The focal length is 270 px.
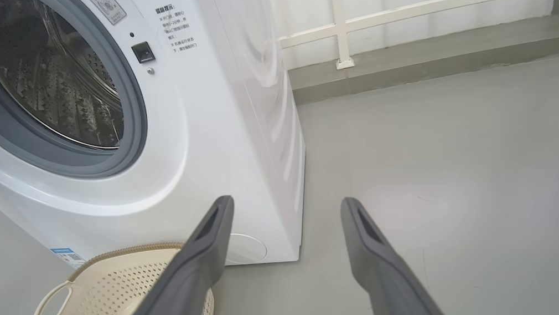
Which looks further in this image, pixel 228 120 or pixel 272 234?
pixel 272 234

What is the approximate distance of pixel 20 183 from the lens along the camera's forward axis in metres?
0.466

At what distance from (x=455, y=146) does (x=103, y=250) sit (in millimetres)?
850

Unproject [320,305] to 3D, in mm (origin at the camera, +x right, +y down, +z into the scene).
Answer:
(69, 250, 450)

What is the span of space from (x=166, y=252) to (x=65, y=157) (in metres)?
0.242

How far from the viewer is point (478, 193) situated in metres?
0.535

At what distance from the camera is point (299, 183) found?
0.631 m

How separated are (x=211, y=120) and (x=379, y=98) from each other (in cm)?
77.0

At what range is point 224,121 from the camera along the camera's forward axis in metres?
0.334

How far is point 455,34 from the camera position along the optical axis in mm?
1027

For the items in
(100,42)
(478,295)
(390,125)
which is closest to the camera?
(100,42)

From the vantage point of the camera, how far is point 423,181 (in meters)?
0.603

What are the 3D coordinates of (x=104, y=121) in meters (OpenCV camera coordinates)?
(-0.400, -0.082, 0.607)

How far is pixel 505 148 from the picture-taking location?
1.996 feet

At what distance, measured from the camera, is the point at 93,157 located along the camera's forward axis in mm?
463

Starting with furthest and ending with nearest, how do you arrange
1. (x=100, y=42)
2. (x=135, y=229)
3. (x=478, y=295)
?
1. (x=135, y=229)
2. (x=478, y=295)
3. (x=100, y=42)

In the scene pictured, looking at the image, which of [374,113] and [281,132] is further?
[374,113]

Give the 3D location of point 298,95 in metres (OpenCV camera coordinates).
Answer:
(0.073, -0.234, 1.016)

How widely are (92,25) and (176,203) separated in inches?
10.56

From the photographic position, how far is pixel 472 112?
0.750 meters

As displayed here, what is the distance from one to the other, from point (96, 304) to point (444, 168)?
31.50 inches

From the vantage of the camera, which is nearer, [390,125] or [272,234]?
[272,234]

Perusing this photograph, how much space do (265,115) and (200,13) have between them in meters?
0.189
